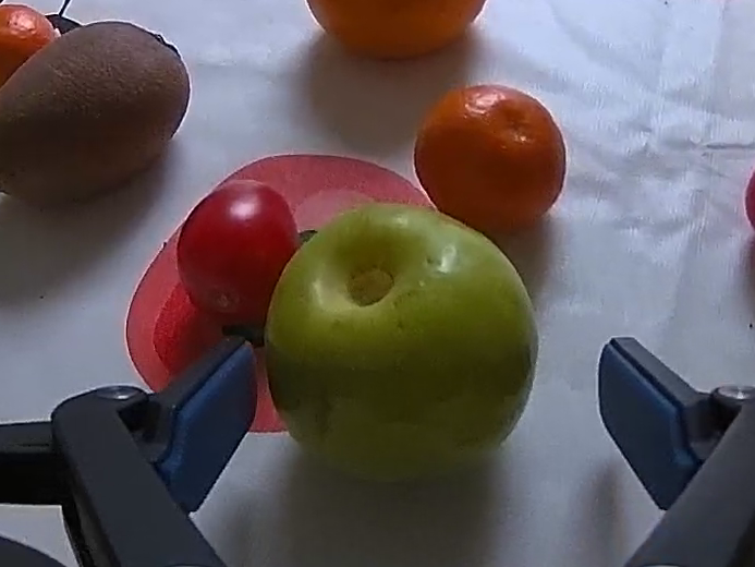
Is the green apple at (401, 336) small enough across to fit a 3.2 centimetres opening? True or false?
false
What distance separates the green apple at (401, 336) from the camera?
12.0 centimetres
